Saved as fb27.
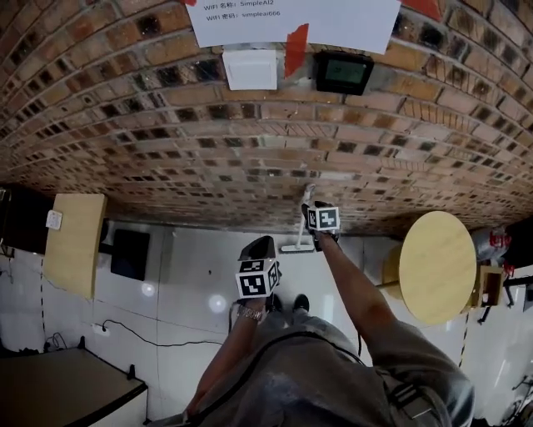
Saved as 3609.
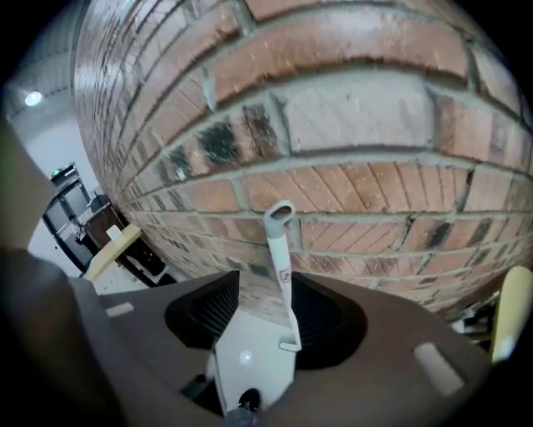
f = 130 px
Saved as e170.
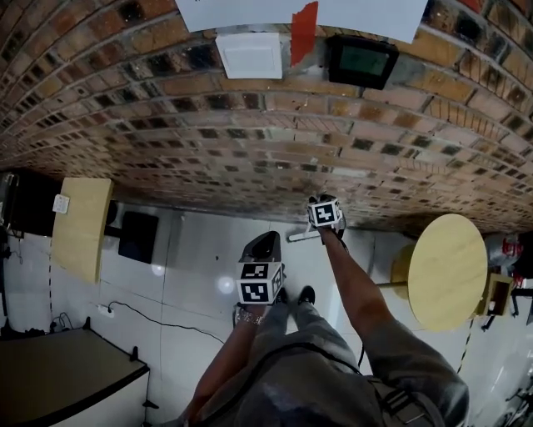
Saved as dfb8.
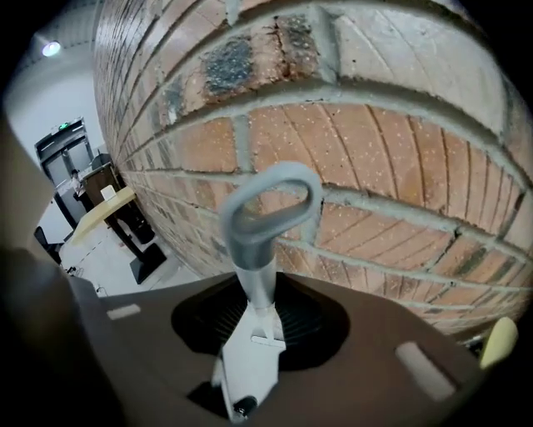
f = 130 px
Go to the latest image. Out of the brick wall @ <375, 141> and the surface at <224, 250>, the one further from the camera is the surface at <224, 250>.
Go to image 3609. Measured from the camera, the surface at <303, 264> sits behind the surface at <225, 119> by 86 mm.
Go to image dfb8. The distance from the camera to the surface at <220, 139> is 96 mm.
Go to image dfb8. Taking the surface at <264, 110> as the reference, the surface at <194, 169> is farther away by 69 mm.
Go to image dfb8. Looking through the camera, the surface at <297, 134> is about 68 mm away.
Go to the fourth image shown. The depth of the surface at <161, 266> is 1097 mm.
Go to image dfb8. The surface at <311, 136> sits 64 mm from the camera.
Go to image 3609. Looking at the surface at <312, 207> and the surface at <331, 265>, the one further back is the surface at <331, 265>.
